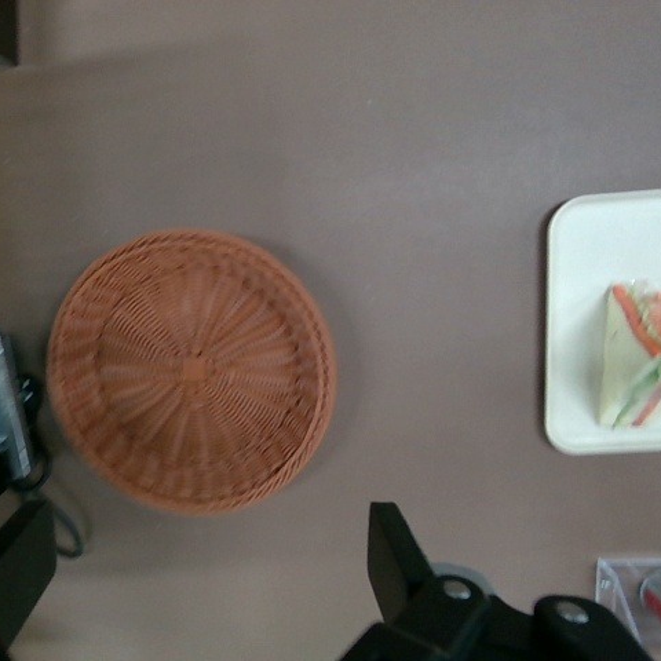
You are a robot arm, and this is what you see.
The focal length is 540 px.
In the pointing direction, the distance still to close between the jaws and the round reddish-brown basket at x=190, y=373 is 16.1 inches.
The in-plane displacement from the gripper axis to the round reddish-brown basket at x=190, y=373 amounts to 2.2 inches left and 2.2 inches down.
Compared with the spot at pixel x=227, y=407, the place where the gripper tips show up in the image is lower.
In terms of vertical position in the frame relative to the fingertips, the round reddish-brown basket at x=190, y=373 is further up.
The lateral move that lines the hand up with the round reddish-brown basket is 2.2 inches left.
